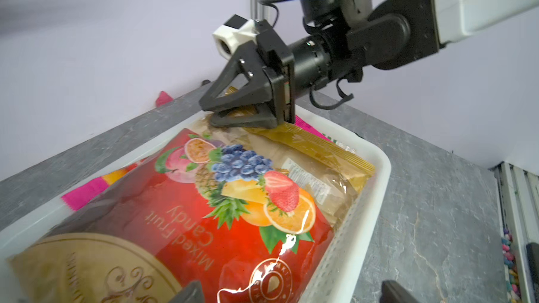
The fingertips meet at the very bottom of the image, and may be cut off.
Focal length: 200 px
**How far ahead of the fingertips is the gold bag at pixel <329, 149>, measured along the gripper's pointing direction, in centimeters? Round it. Say it as you would aloud.**
sixteen centimetres

**What's the camera's distance to the magenta bag at pixel <83, 194>, in centimeters? Round it. Say it as you would aloud.**
nineteen centimetres

**How far must the arm move sideways so the gripper is aligned with the gold bag at pixel <329, 149>, in centimeters? Round it. Say it as you would aloud.**
right five centimetres

